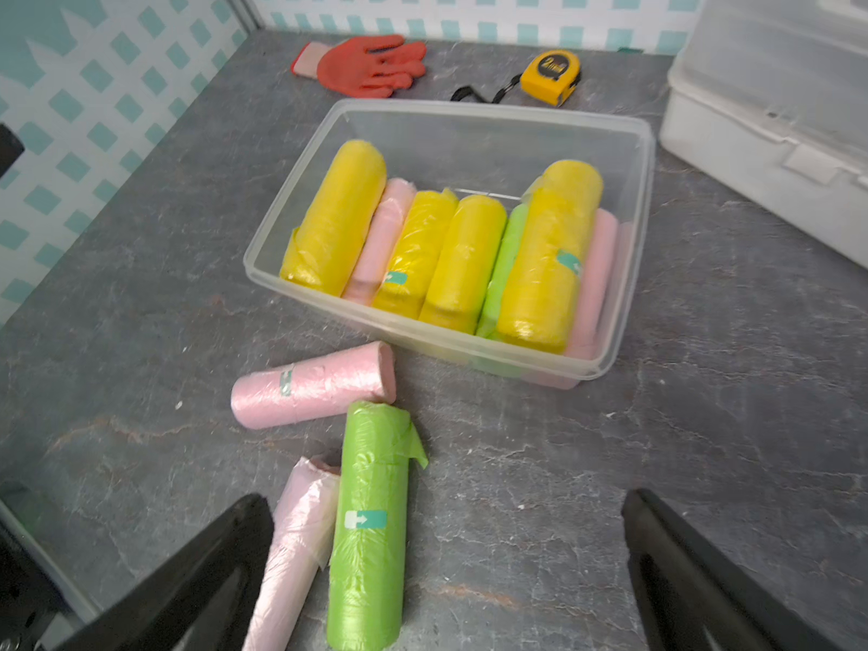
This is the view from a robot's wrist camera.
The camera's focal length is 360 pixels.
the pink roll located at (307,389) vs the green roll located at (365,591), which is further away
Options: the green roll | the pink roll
the pink roll
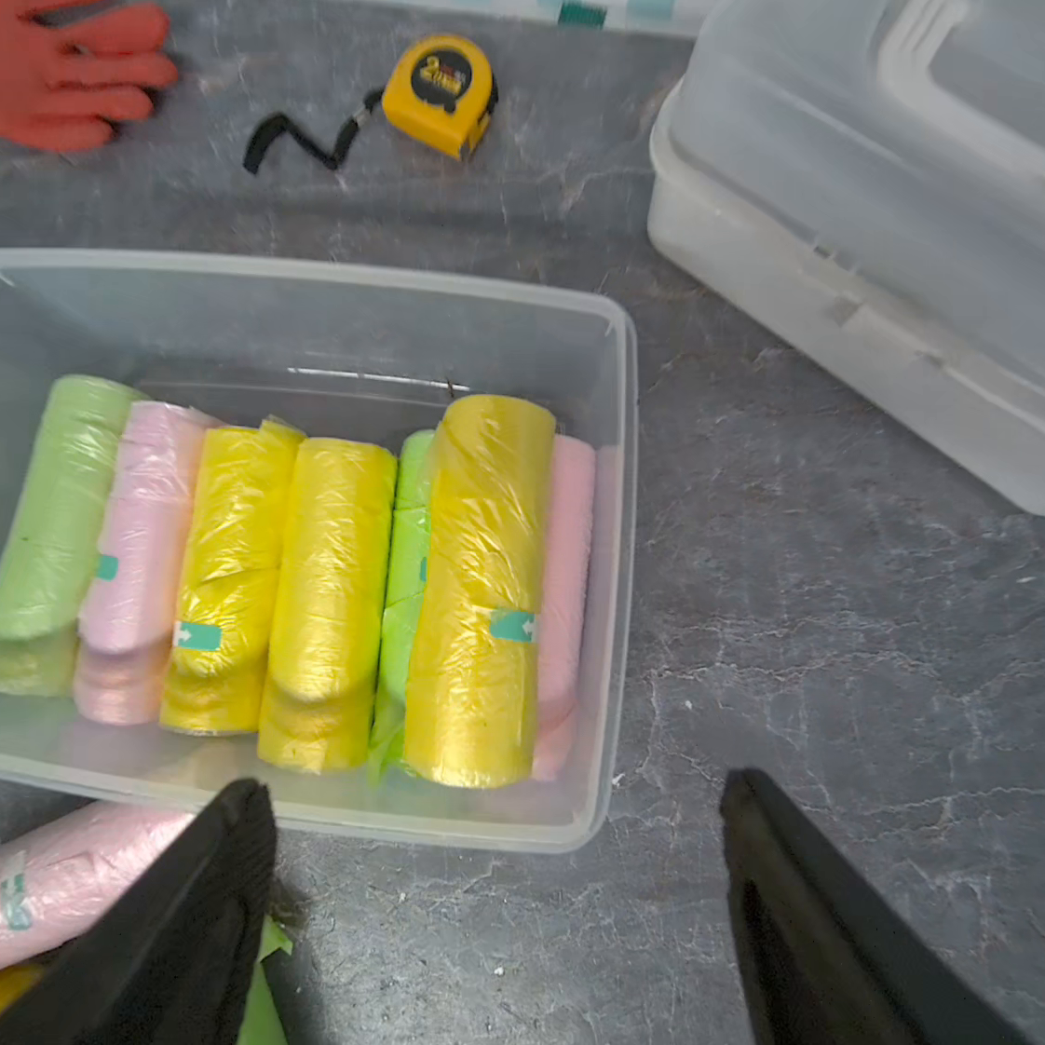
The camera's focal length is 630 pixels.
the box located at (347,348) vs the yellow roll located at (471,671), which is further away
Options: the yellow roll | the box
the box
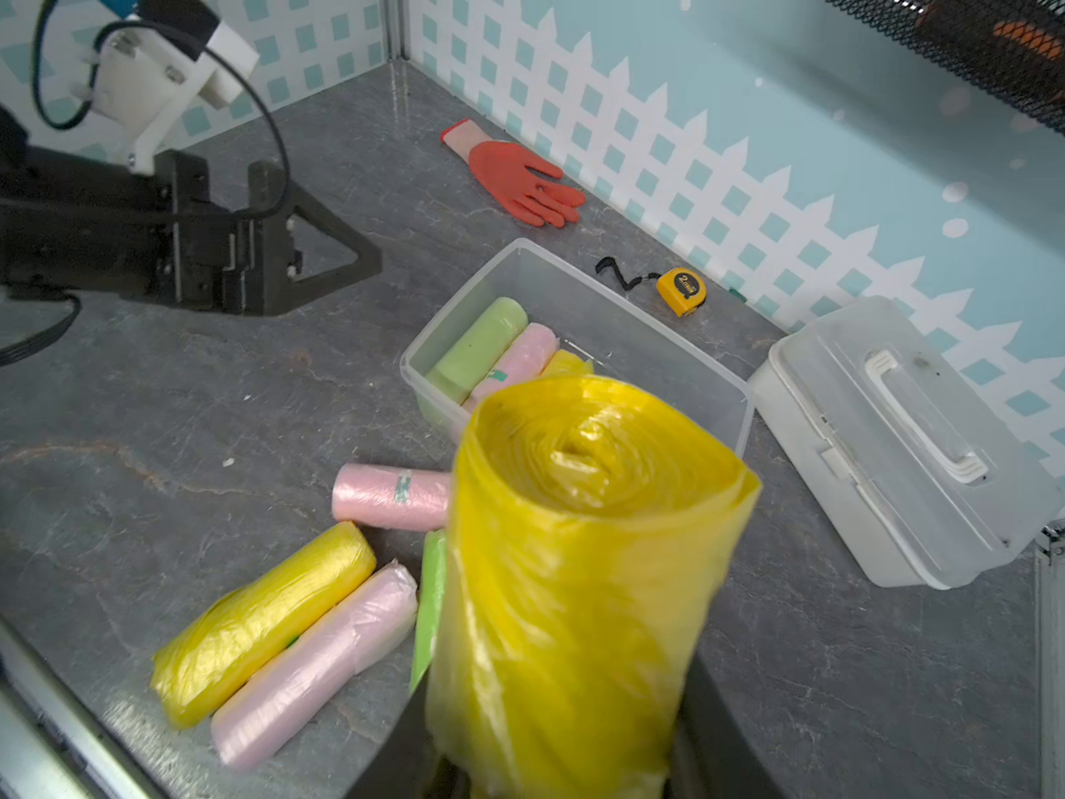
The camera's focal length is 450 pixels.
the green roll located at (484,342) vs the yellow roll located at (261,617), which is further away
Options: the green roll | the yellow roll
the green roll
